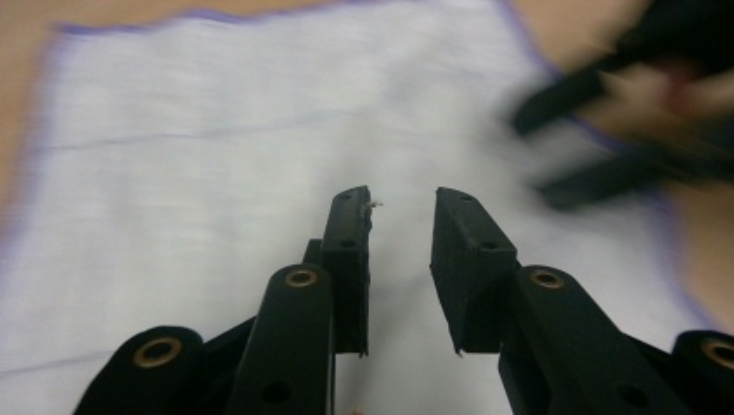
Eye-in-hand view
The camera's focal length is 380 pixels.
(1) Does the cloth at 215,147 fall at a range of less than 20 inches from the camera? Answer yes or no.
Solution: Yes
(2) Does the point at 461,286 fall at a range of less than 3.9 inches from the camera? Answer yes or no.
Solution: Yes
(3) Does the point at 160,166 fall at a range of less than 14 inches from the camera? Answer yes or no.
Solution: Yes
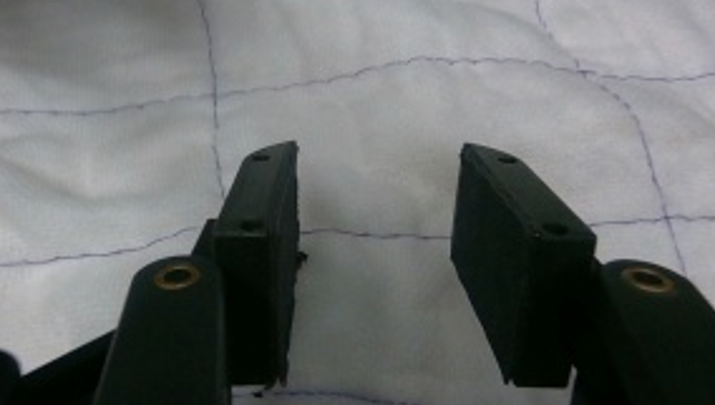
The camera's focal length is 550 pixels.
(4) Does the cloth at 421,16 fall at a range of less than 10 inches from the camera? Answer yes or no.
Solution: Yes
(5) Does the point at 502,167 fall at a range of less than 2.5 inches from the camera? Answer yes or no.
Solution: No
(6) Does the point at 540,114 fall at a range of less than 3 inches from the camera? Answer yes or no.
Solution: No
